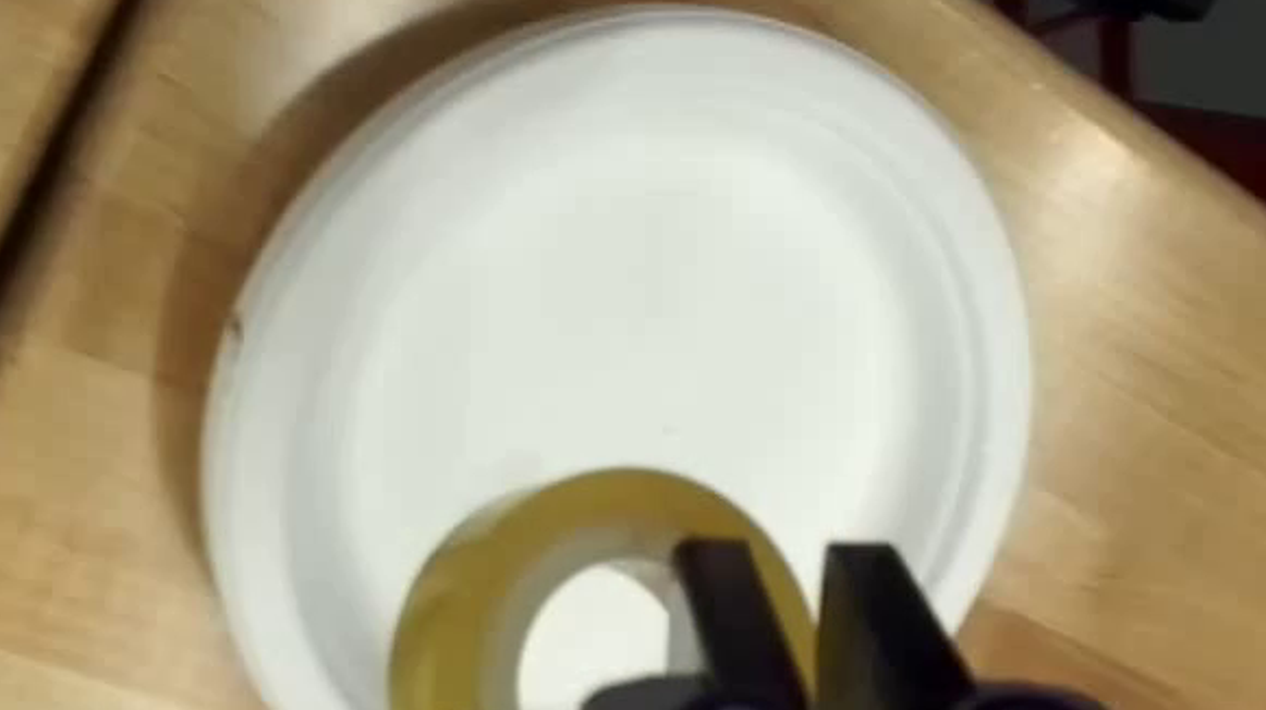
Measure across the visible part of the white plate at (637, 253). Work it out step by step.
True size ~ 14.5 cm
Opposite edges: (204, 468), (1010, 253)
Apparent size = sqrt((1010 - 204)**2 + (468 - 253)**2) = 834 px
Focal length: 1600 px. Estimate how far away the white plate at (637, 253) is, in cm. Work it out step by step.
Distance = focal length * true size / apparent size = 1600 * 14.5 / 834 = 27.8 cm
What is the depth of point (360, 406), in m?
0.260
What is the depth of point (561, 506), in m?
0.177
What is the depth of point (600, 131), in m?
0.255
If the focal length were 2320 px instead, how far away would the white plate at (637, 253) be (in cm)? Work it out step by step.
Distance = focal length * true size / apparent size = 2320 * 14.5 / 834 = 40.3 cm
